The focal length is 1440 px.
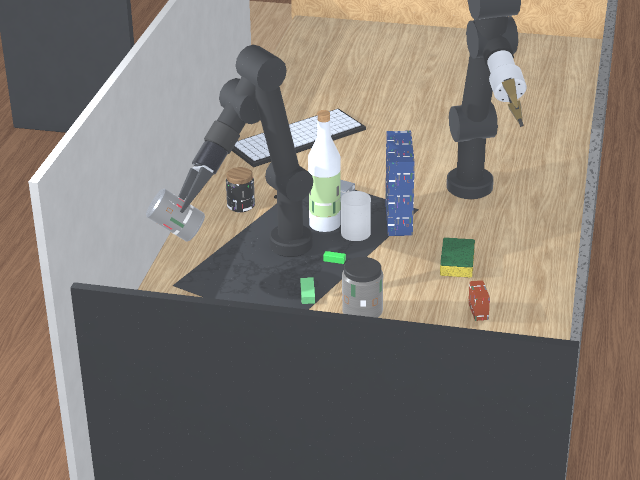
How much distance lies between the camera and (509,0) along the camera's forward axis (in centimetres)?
321.4

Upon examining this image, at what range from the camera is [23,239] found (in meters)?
4.678

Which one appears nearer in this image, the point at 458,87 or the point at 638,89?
the point at 458,87

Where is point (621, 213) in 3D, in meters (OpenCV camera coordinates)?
(1.000, -0.088, 4.770)

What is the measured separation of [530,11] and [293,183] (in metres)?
1.430

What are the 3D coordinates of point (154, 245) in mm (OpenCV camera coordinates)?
(-445, 15, 3865)

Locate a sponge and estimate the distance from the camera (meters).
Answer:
(457, 257), 3.295 meters

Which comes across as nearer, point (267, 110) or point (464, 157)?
point (267, 110)

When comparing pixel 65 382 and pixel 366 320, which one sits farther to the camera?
pixel 65 382

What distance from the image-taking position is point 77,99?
5.204 m

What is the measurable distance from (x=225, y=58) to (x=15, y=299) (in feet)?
3.198

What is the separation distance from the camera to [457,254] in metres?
3.306

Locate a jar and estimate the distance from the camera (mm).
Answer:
(362, 287), 3087 mm

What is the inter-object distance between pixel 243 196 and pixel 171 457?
29.07 inches

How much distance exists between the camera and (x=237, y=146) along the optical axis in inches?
149.20

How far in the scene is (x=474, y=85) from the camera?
3.400 metres

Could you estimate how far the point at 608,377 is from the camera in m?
4.029

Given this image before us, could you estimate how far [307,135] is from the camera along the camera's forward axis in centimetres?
383.7

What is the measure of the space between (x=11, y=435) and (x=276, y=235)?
1014mm
